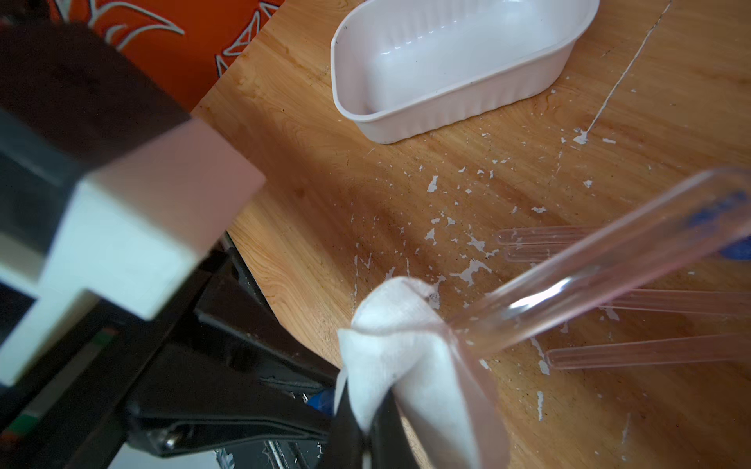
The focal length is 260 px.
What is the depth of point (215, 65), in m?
0.550
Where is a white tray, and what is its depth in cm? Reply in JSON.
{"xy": [431, 62], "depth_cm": 33.6}
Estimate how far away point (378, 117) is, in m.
0.263
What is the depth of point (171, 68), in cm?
50.9
